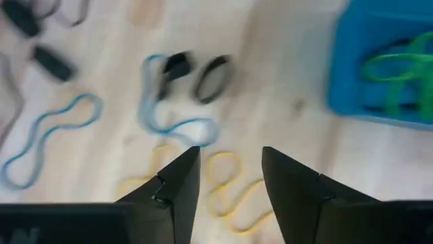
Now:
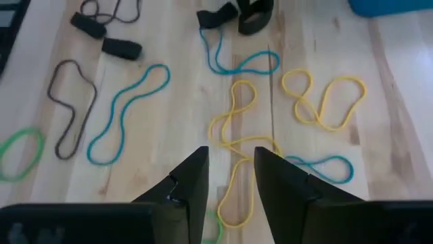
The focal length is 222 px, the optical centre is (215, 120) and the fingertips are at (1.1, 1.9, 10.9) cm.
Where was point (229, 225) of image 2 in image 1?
out of view
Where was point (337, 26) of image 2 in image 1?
[298, 113]
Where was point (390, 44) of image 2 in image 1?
[344, 154]
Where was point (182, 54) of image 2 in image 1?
[118, 91]
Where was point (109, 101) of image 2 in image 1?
[32, 121]
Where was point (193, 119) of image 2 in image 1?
[109, 169]
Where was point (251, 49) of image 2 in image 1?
[193, 111]
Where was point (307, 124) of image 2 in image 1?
[216, 216]
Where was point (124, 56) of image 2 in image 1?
[54, 72]
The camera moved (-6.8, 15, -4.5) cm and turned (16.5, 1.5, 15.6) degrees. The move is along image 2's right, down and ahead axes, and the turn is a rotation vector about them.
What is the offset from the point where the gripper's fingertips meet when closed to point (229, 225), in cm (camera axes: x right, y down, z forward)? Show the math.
Same point in image 1: out of view, so can't triangulate
Depth by eye ≈ 21.0 cm
Right of the camera = (x - centre x) × depth / focal length = (229 - 215) × 21.0 / 222 = 1.3 cm
Down from the camera = (y - centre y) × depth / focal length = (225 - 120) × 21.0 / 222 = 9.9 cm
From the fingertips = (right, down, depth) - fingertips = (1.3, 9.9, 21.0) - (1.1, 1.9, 10.9) = (0.2, 8.0, 10.1) cm
Between the fingers? no
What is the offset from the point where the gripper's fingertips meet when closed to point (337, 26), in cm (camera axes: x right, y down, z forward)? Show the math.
Same point in image 1: (298, 113)
Lens distortion: small
Without the rotation = (298, 113) rotated by (-16.5, -1.5, -15.6) degrees = (297, 155)
Shift in y = 155 - 26 = 129 px
Pixels from centre = 155 - 120 = 35 px
Depth = (focal length × move down - pixels from centre × move ahead) / shift = (222 × 15 - 35 × (-4.5)) / 129 = (3330 - (-157.5)) / 129 = 3487.5 / 129 = 27.0 cm
Right of the camera ≈ 15.1 cm
Down from the camera ≈ -11.6 cm
From the fingertips = (right, down, depth) - fingertips = (15.1, -11.6, 27.0) - (1.1, 1.9, 10.9) = (14.0, -13.5, 16.1) cm
Between the fingers? no
